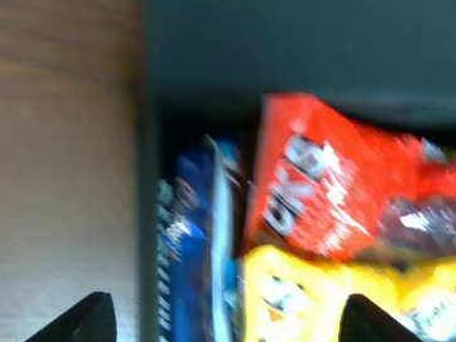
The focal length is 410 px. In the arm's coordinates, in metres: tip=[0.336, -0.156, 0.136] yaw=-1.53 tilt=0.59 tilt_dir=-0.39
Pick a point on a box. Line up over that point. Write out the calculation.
Box: at (353, 24)
Going straight down, the gripper lands at: (171, 264)
Offset right in the picture ≈ 0.085 m
Offset up in the picture ≈ 0.113 m
Picture right, in the arm's axes = (cos(yaw), sin(yaw)) = (cos(-1.53), sin(-1.53)) = (0.041, -0.999)
Picture up, in the arm's axes = (-sin(yaw), cos(yaw)) = (0.999, 0.041)
Move = offset right × picture right + offset up × picture up = 0.085 × (0.041, -0.999) + 0.113 × (0.999, 0.041) = (0.116, -0.080) m
Target = tip + move = (0.336, -0.156) + (0.116, -0.080) = (0.452, -0.236) m
Length of the move = √(0.116² + (-0.080)²) = 0.141 m
Lined up to begin with (within 0.02 m)? 0.141 ≥ 0.02, so no
